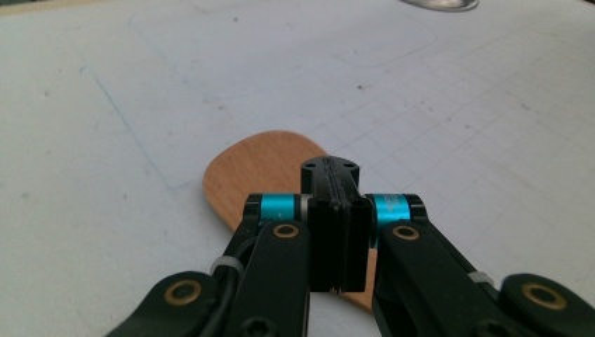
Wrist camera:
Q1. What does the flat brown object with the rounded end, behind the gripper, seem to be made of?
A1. Wood, by its look

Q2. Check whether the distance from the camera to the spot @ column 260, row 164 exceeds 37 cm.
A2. no

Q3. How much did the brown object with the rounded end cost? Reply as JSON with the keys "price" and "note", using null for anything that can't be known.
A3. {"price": null, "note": "The photo doesn't show what it cost, so I can't tell."}

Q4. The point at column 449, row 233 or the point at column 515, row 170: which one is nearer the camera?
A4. the point at column 449, row 233

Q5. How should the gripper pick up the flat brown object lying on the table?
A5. Close the jaws gently on its opposite edges, and check that the grip is firm before lifting it.

